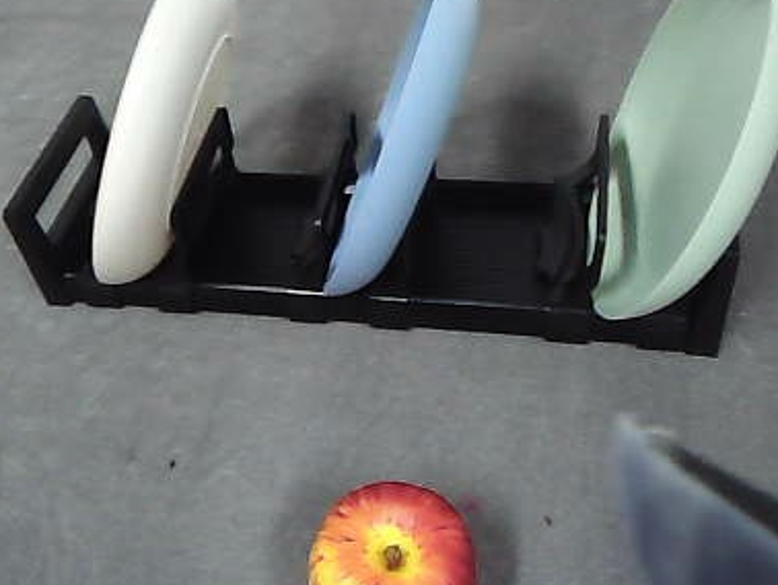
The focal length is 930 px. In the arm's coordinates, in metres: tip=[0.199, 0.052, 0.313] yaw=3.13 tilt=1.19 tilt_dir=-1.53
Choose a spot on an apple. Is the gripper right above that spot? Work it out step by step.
Apple: at (394, 569)
Where the gripper would land: below the image
Error right in the image ≈ 0.004 m
Error up in the image ≈ 0.110 m
Image right, in the arm's axes = (cos(yaw), sin(yaw)) = (cos(3.13), sin(3.13)) = (-1.000, 0.012)
Image up, in the arm's axes = (-sin(yaw), cos(yaw)) = (-0.012, -1.000)
Move = error right × image right + error up × image up = 0.004 × (-1.000, 0.012) + 0.110 × (-0.012, -1.000) = (-0.005, -0.110) m
Goal = tip + move = (0.199, 0.052) + (-0.005, -0.110) = (0.194, -0.058) m
Distance to move = √((-0.005)² + (-0.110)²) = 0.110 m
Lined up (within 0.02 m)? 0.110 ≥ 0.02, so no
